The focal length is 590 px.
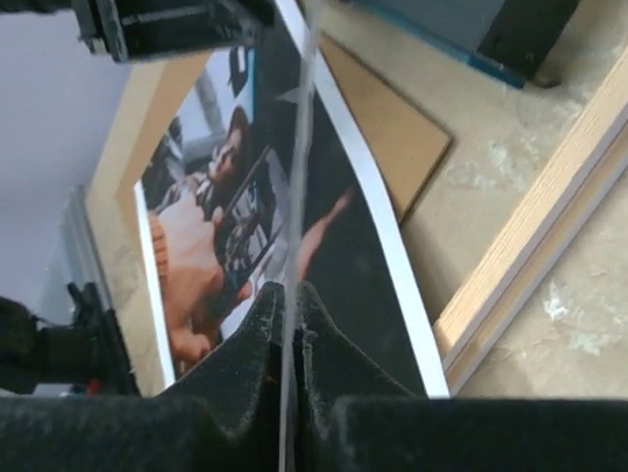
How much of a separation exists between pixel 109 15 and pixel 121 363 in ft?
1.332

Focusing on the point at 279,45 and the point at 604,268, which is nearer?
the point at 604,268

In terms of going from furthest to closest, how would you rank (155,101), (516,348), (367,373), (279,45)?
(155,101) > (279,45) > (516,348) > (367,373)

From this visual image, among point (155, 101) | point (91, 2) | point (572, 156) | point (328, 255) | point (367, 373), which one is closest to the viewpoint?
point (367, 373)

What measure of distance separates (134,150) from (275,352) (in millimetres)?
625

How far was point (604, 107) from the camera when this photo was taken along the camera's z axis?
0.234 meters

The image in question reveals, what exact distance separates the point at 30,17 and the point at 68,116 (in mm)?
138

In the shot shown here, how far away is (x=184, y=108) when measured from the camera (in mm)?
582

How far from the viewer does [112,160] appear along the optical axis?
2.424 feet

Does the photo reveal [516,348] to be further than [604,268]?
Yes

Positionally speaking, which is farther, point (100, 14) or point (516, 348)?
point (100, 14)

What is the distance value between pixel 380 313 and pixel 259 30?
0.563 feet

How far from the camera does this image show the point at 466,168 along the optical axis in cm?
30.7

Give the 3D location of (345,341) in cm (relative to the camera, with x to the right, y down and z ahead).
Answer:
(0.5, 1.8, 10.3)

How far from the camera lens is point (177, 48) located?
0.334 m

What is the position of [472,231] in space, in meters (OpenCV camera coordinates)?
(0.079, -0.002, 0.299)

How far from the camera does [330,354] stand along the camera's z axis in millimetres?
95

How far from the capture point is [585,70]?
0.263m

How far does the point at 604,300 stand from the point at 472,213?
0.078 metres

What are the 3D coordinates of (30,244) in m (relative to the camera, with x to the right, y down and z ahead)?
(-0.428, 0.013, 0.876)

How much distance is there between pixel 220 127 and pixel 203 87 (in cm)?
6.1

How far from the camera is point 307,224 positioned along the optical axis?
39.8 cm

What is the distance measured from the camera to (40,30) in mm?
709
